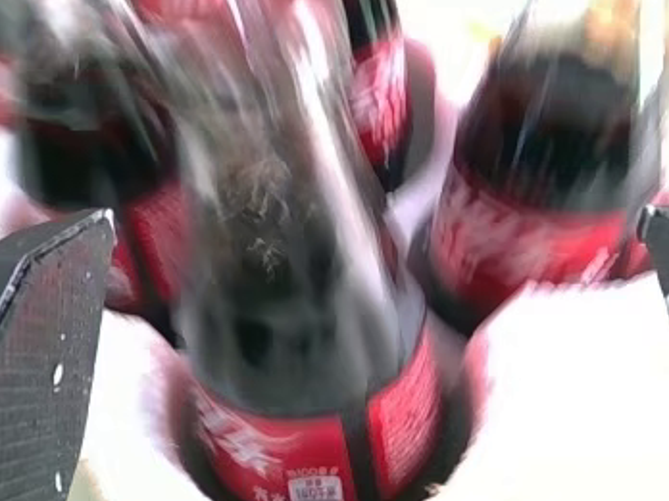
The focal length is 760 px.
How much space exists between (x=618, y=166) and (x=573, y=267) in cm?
2.3

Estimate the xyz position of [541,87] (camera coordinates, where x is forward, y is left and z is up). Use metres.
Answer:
(0.151, -0.040, 0.032)

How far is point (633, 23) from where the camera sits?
0.14 metres

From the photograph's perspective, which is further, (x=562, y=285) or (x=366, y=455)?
(x=562, y=285)

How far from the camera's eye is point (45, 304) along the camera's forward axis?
7.5 centimetres

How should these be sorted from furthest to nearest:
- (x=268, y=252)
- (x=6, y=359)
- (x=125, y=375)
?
(x=125, y=375)
(x=268, y=252)
(x=6, y=359)

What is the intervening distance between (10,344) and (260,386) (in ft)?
0.20

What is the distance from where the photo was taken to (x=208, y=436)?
14.0 cm

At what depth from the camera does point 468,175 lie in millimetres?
169

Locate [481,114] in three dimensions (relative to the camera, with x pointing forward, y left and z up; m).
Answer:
(0.166, -0.032, 0.030)

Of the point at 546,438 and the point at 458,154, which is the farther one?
the point at 458,154

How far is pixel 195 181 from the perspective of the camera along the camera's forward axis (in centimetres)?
12.0

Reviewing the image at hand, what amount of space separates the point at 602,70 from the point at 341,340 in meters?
0.07

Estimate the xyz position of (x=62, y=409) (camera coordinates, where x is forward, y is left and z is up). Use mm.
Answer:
(83, 30, -18)

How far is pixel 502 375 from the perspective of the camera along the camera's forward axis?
15.1 centimetres

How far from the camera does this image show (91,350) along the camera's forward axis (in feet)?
0.31

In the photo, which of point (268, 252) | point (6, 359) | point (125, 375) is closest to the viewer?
point (6, 359)

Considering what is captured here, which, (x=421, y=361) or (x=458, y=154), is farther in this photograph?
(x=458, y=154)

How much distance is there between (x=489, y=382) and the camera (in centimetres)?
15.1

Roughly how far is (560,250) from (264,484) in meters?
0.07

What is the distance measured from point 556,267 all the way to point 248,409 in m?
0.07

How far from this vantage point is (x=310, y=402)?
123mm
